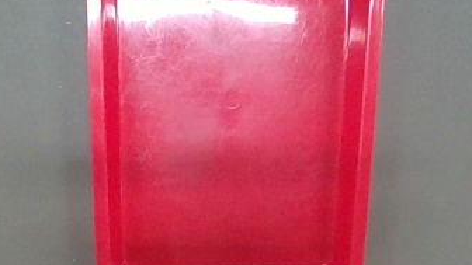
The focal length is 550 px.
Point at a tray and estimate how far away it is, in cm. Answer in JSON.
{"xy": [233, 52], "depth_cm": 51.6}
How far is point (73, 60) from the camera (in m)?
0.520
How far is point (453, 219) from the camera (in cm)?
56.0
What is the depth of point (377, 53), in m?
0.492
